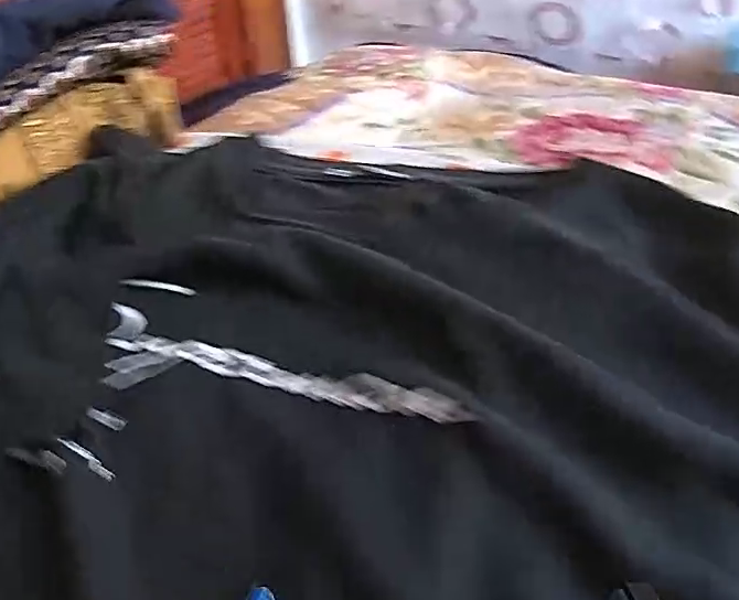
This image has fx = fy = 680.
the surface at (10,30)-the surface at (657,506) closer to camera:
surface at (657,506)
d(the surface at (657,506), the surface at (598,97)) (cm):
112
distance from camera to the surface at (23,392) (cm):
27
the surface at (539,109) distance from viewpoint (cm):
114
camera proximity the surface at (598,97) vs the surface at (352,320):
surface at (352,320)
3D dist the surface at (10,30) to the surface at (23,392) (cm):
32
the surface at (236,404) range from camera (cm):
25
